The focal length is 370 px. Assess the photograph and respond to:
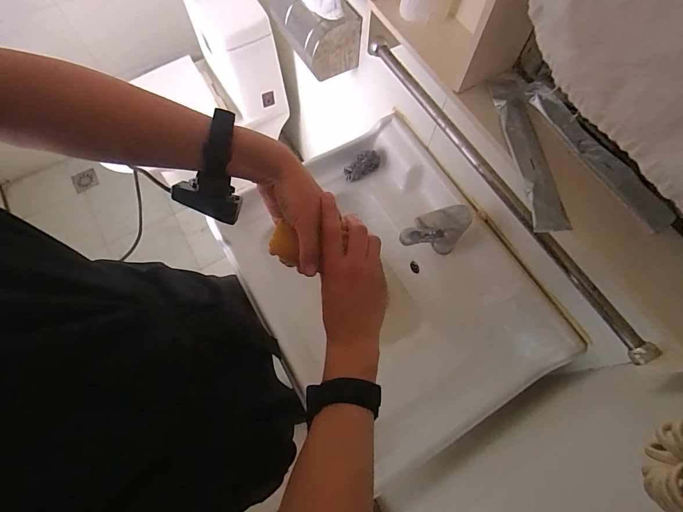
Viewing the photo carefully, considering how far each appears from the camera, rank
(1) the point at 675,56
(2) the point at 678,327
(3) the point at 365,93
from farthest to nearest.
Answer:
(3) the point at 365,93, (2) the point at 678,327, (1) the point at 675,56

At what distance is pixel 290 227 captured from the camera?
419 millimetres

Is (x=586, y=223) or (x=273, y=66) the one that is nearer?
(x=586, y=223)

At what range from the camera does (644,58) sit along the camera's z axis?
0.898 feet

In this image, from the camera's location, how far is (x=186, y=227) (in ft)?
5.03

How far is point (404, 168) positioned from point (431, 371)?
0.42m

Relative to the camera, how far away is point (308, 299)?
74.0 centimetres

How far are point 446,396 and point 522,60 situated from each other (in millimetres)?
542

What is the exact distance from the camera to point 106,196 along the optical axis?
163.2 centimetres

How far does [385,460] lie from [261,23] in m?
1.11

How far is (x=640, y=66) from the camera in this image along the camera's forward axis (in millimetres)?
280

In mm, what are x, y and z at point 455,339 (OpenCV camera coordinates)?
(226, 166, 729)

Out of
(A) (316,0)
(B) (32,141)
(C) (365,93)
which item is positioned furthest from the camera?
(C) (365,93)

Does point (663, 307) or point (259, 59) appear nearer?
point (663, 307)

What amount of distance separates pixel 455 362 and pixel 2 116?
711 mm

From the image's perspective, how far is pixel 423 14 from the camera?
0.52m

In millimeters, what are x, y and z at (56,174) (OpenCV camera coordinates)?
(-1272, -363, 1643)

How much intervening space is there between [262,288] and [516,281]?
0.50 meters

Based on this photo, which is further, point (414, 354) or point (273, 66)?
point (273, 66)

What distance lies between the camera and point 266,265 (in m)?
0.77

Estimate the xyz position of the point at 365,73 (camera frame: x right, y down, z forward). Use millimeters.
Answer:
(77, -575, 1156)

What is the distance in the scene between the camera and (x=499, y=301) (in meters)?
0.71

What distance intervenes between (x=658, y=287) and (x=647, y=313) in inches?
1.31
